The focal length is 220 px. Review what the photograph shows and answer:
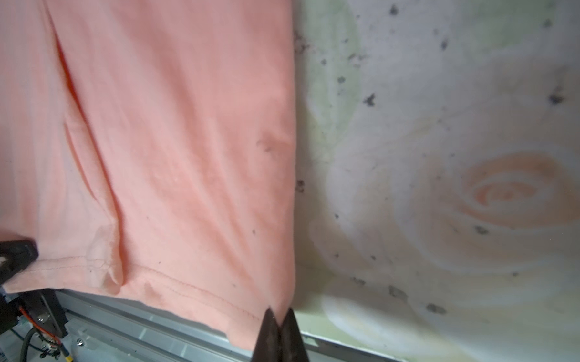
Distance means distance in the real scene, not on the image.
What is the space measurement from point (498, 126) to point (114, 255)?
0.202 metres

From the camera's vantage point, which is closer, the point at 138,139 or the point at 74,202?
the point at 138,139

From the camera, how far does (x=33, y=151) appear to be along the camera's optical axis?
0.483 ft

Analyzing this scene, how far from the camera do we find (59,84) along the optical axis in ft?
0.385

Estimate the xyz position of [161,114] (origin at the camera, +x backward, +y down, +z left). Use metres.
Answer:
(-0.095, -0.027, 0.057)

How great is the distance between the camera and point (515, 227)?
0.075 metres

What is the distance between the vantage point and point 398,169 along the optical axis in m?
0.082

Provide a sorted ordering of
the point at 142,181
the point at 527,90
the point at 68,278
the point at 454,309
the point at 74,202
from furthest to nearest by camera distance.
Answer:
the point at 68,278 > the point at 74,202 > the point at 142,181 > the point at 454,309 > the point at 527,90

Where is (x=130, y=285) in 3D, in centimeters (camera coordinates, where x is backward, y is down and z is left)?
(-14.3, 6.9, 11.3)

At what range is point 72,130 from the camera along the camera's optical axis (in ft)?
0.396

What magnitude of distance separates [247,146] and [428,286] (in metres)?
0.091

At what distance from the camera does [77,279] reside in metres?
0.162

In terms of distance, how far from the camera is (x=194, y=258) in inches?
4.50

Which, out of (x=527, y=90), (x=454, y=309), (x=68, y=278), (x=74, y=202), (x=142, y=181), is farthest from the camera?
(x=68, y=278)

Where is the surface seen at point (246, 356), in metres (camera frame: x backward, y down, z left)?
(-0.142, 0.115, 0.031)

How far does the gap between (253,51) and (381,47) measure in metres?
0.044

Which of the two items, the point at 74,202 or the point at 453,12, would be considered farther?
the point at 74,202

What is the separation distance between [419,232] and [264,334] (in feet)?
0.222

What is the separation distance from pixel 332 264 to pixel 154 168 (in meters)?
0.098

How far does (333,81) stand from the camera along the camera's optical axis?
81mm

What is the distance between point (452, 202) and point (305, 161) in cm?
5.4

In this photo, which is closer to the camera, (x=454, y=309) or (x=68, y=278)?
(x=454, y=309)

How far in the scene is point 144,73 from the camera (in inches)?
3.69
